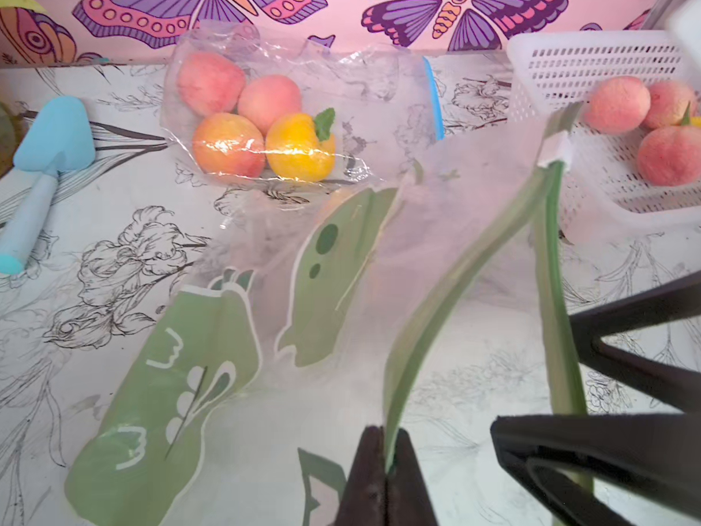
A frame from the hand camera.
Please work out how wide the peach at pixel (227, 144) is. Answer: The physical width of the peach at pixel (227, 144) comes out to 2.6 inches.
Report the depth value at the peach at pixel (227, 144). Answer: The camera is separated from the peach at pixel (227, 144) by 14.6 inches.
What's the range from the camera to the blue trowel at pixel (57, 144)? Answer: The blue trowel at pixel (57, 144) sits 15.7 inches from the camera.
